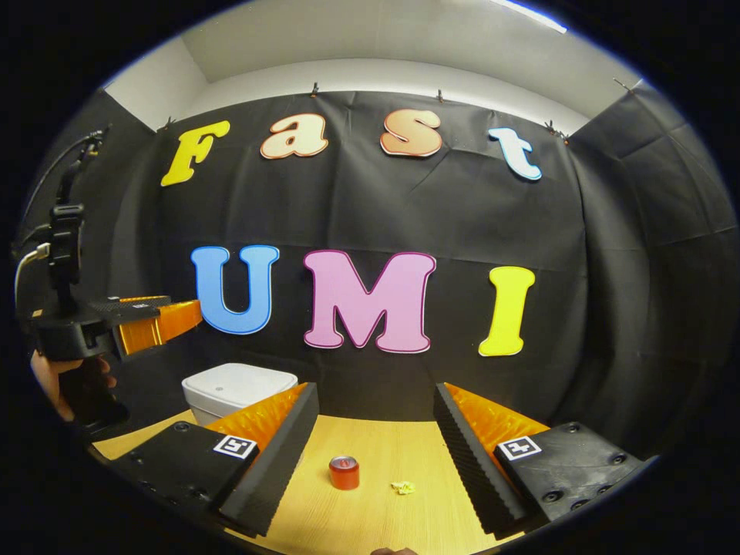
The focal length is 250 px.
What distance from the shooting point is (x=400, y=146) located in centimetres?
67.7

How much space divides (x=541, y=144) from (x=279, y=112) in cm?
104.4

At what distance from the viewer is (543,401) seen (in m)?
0.628

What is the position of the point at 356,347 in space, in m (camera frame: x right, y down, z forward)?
(-0.037, 0.216, 0.648)

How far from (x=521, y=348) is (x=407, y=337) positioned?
369mm

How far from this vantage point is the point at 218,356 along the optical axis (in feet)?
2.210

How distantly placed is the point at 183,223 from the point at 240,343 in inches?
19.38

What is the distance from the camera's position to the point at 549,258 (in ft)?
2.047

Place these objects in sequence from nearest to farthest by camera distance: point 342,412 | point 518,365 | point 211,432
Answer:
1. point 211,432
2. point 518,365
3. point 342,412

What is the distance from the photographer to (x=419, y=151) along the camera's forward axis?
2.206 ft

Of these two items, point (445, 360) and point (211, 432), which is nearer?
point (211, 432)

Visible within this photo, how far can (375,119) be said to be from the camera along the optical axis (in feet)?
2.287

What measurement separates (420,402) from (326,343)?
36.9cm

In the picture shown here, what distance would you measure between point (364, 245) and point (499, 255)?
379 millimetres

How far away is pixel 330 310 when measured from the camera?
0.640 metres

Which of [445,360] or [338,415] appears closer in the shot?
[445,360]

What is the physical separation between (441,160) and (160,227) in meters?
0.976

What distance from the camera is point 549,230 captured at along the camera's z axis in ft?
2.072

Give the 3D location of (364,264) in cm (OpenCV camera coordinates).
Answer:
(-1.5, -4.0, 63.5)

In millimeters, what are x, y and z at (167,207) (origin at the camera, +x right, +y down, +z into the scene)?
(-725, -292, 628)

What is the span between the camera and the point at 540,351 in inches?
24.51

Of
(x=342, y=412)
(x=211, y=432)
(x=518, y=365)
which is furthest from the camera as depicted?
(x=342, y=412)

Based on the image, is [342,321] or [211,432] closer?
[211,432]
